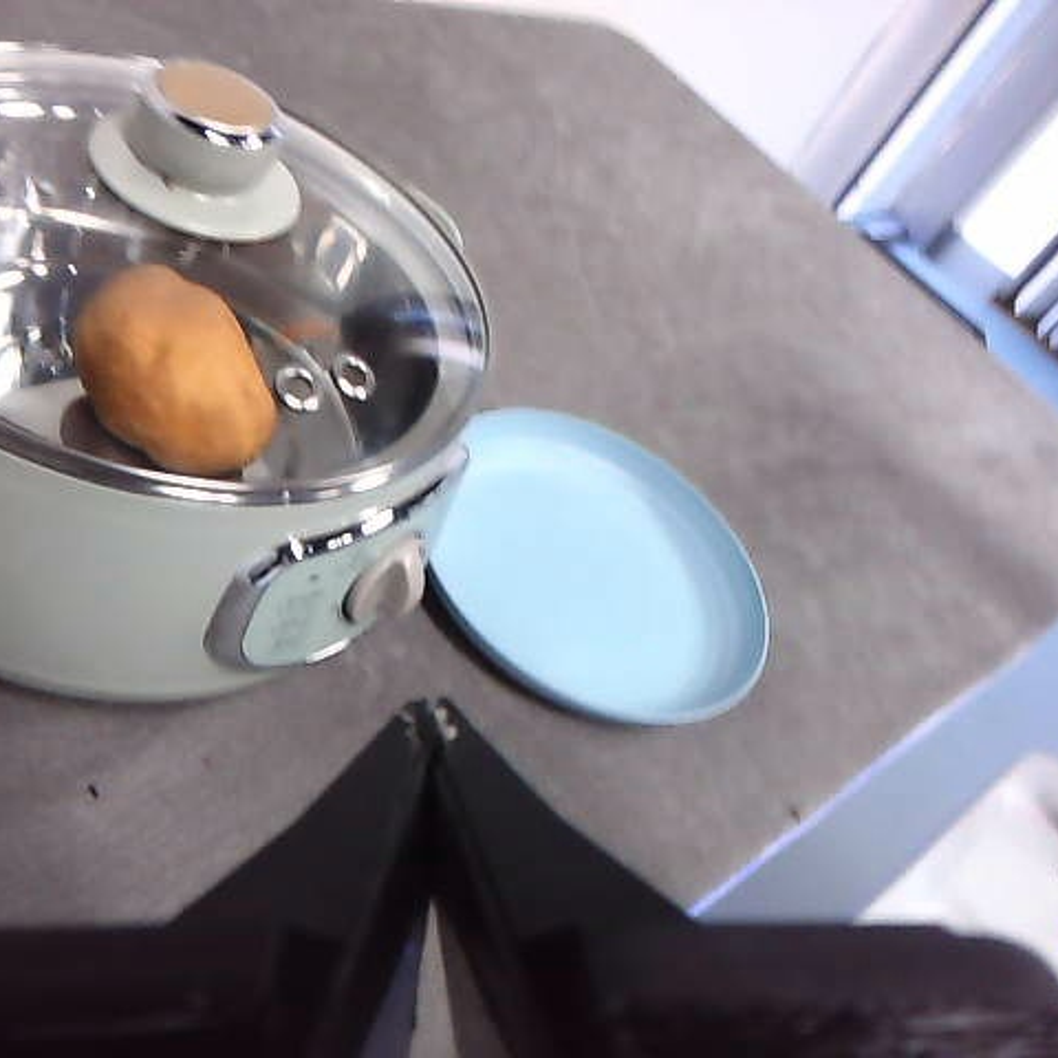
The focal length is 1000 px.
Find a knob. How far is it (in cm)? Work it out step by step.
Pixel: (391, 585)
Edges: (355, 623), (423, 554)
Span in the image = √((423 − 355)² + (623 − 554)²) = 97 px
True span ≈ 3.5 cm
Depth = focal length × true span / span in the image = 1000 × 3.5 / 97 = 36.1 cm
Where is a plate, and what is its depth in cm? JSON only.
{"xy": [585, 567], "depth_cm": 52.5}
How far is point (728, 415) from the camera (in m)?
0.686
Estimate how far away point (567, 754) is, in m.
0.447
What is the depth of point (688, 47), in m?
1.391
